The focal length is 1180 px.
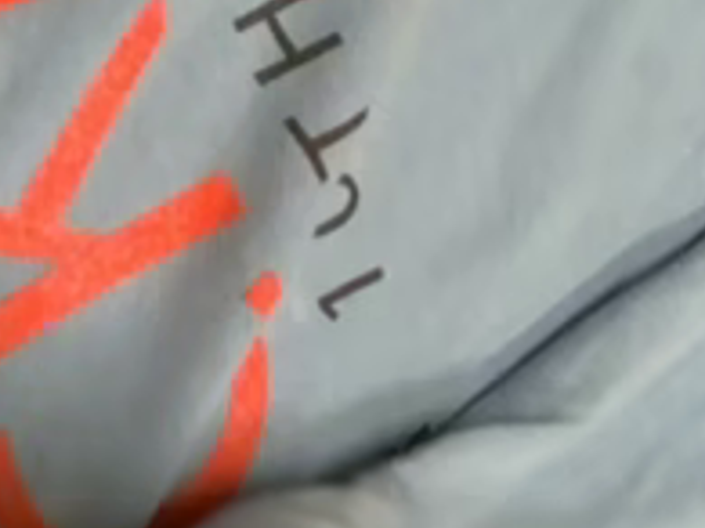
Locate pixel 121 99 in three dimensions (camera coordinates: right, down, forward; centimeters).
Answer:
(-3.3, -2.4, 16.6)

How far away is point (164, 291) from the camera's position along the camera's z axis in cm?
17.7

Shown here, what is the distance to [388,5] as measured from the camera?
194 mm

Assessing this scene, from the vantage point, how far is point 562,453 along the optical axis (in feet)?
0.77

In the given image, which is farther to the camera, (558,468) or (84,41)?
(558,468)

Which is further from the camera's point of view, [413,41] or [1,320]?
[413,41]

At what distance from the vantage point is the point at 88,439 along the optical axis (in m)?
0.17

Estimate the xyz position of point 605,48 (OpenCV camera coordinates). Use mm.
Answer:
(43, -38, 227)

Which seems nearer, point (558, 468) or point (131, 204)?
point (131, 204)

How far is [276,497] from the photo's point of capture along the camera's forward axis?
0.649ft

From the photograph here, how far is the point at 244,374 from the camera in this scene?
0.19 m

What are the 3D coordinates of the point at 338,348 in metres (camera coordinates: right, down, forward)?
(-0.003, 0.014, 0.201)

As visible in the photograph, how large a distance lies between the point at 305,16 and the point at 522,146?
5.3 centimetres

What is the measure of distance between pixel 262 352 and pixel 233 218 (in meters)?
0.02

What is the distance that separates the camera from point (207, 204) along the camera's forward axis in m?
0.18

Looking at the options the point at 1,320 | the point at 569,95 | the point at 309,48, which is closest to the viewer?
the point at 1,320

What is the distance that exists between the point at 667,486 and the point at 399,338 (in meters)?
0.08

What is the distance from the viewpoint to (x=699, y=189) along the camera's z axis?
250 mm

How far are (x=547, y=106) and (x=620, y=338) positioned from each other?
0.05 metres

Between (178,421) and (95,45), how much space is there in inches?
2.35

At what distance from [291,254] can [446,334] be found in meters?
0.04

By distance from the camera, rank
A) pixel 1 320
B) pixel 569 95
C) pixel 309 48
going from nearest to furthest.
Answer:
pixel 1 320 → pixel 309 48 → pixel 569 95

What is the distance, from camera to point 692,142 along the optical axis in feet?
0.81
